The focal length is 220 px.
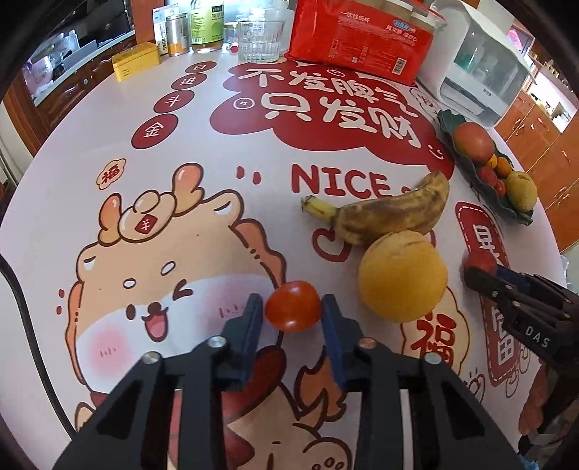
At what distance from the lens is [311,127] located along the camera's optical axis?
20.7 cm

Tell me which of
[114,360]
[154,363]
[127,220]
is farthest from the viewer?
[127,220]

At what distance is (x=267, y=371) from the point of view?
112mm

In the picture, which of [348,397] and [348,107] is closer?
[348,397]

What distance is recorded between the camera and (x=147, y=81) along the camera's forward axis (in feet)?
0.81

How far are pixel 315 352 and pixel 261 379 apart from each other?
36 mm

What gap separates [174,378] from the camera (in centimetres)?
6.4

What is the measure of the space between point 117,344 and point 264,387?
0.10m

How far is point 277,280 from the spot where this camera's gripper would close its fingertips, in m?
0.01

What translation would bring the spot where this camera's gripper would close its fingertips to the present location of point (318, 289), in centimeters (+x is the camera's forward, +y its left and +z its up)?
(0.7, -1.9, 0.7)

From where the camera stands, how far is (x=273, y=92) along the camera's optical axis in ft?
0.77

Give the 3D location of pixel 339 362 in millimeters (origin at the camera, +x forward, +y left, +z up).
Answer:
(75, -20, -45)

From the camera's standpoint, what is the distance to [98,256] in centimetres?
12.5

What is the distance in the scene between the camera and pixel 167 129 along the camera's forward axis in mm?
188

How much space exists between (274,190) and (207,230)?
0.190ft

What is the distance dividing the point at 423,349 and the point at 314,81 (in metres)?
0.35

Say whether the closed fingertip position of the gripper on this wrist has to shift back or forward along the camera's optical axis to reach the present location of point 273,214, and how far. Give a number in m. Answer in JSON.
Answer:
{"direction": "forward", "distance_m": 0.026}

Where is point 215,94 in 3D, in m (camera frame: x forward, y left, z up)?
(0.224, 0.092, 0.190)

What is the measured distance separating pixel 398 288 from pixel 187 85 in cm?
35.1

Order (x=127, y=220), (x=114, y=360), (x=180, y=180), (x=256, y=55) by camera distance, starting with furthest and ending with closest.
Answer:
(x=256, y=55) → (x=180, y=180) → (x=127, y=220) → (x=114, y=360)

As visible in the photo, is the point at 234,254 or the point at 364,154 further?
the point at 364,154

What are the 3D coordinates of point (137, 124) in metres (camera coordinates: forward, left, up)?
(0.191, 0.180, 0.144)

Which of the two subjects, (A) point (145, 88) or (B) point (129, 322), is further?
(A) point (145, 88)

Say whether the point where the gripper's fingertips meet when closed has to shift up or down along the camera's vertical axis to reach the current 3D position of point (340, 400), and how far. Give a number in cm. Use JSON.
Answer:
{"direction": "down", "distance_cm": 5.9}

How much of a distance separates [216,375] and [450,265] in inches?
7.64

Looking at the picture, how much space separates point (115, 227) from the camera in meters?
0.14

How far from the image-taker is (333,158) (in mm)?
190
